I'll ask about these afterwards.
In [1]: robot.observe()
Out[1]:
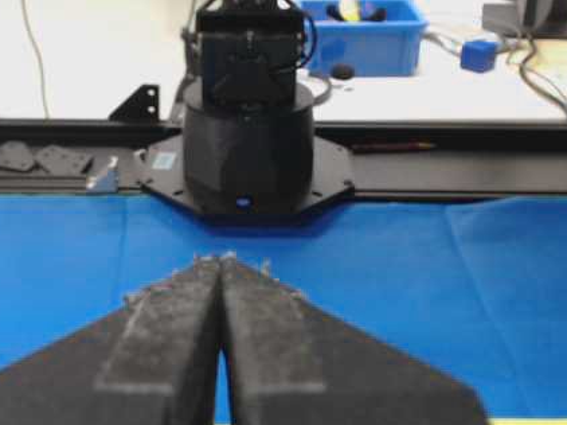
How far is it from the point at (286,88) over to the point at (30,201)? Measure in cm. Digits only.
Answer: 26.0
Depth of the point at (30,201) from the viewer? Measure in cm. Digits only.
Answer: 80.6
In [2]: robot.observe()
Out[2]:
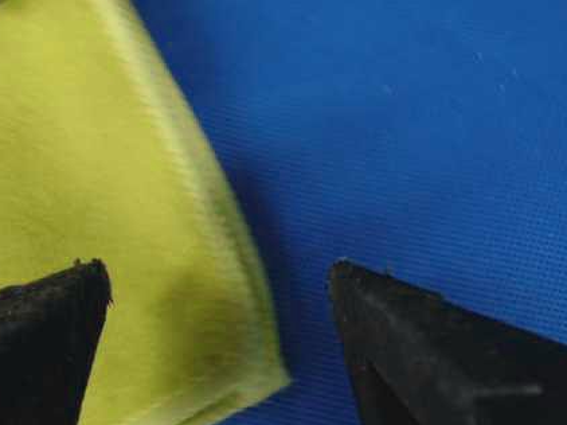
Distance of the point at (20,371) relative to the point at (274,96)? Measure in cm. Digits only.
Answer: 12.8
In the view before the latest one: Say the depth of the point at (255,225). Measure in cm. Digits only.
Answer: 78.7
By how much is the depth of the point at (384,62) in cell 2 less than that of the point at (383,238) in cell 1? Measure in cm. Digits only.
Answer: 55.6
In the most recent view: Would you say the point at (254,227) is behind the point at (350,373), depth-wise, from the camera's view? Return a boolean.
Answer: True
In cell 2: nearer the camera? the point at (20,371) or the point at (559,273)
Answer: point at (20,371)
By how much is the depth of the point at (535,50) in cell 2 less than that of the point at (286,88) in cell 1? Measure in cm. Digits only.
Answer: 57.5
